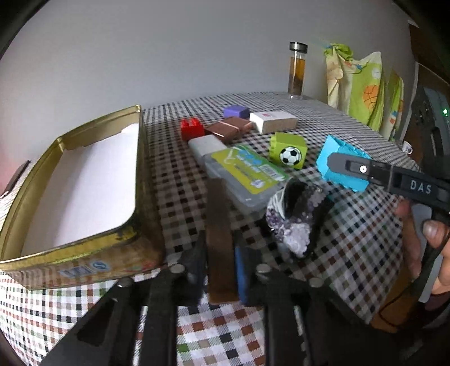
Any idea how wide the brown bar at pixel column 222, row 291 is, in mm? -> 17 millimetres
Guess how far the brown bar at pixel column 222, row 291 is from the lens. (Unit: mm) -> 87 millimetres
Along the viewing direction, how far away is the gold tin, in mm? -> 86 millimetres
